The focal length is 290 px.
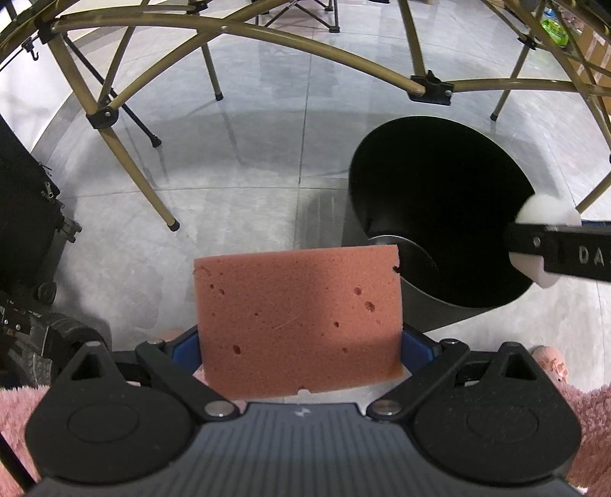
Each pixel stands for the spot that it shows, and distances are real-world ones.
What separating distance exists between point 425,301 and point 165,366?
190 millimetres

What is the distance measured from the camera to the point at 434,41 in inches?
34.37

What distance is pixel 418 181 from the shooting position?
368mm

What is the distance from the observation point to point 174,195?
57.9 cm

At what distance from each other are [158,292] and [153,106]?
62.7 centimetres

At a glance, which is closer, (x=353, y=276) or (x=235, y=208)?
(x=353, y=276)

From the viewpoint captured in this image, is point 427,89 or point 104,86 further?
point 104,86

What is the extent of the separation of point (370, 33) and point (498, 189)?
1.001m

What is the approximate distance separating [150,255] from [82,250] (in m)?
0.221

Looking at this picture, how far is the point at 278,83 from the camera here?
0.724 metres

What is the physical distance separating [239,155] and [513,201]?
552mm

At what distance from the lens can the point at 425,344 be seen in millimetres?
106

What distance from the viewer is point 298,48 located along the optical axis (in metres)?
0.206

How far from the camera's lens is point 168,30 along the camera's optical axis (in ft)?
3.380

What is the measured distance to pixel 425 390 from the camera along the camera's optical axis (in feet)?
0.217

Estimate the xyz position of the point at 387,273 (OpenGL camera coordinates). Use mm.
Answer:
(39, -8, -129)

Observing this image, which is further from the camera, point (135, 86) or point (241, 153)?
point (241, 153)

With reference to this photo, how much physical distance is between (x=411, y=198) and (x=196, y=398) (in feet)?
1.354

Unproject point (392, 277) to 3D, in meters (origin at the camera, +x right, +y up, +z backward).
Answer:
(0.041, -0.010, -0.129)

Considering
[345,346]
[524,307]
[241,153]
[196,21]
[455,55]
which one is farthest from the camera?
[455,55]

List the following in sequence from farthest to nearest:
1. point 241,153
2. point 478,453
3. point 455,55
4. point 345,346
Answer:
point 455,55
point 241,153
point 345,346
point 478,453

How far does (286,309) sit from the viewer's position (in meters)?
0.123

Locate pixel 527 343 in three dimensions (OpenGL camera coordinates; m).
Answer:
(0.450, -0.177, -0.425)
